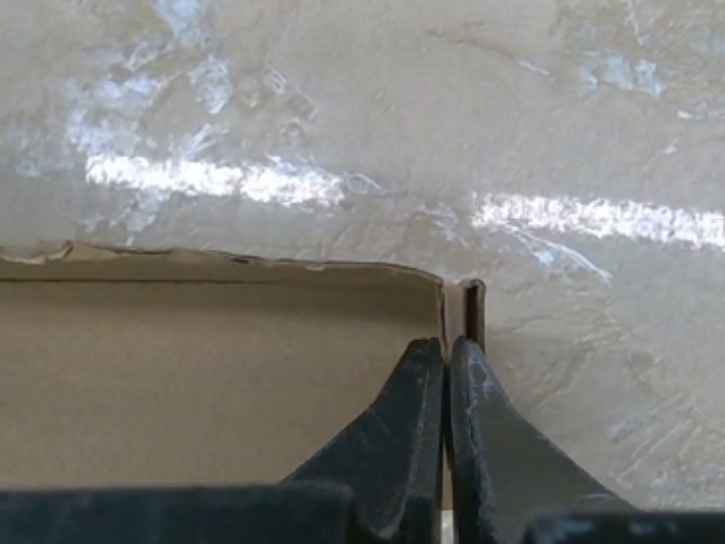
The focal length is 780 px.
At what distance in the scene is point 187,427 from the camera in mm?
170

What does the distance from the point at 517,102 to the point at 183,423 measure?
0.157m

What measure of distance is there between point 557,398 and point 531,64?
0.371ft

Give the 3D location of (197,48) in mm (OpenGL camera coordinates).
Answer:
(-59, 81, -291)

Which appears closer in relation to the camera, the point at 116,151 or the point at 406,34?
the point at 406,34

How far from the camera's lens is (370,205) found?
27.1 cm

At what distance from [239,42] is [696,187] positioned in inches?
6.62

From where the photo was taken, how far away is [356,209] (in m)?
0.272

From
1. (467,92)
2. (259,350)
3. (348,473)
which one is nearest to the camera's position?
(348,473)

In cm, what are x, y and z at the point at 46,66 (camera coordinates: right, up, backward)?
(-11.7, 7.7, -30.5)

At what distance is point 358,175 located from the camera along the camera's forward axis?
27.3cm

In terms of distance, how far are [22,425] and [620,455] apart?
0.565 feet

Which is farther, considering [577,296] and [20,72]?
[20,72]

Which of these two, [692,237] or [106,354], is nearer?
[106,354]

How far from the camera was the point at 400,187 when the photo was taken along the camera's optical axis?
0.269m

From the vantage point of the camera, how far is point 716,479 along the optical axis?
0.237 m

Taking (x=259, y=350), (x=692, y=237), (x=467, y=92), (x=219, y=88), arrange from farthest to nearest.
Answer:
(x=219, y=88), (x=467, y=92), (x=692, y=237), (x=259, y=350)

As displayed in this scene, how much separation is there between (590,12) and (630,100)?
0.034 metres

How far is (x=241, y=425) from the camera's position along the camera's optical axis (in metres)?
0.169

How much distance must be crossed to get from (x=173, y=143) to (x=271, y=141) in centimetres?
3.7

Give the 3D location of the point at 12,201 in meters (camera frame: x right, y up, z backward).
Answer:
(-0.128, 0.026, -0.304)

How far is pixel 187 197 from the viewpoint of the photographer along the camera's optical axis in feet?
0.944

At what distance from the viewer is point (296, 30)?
0.283m
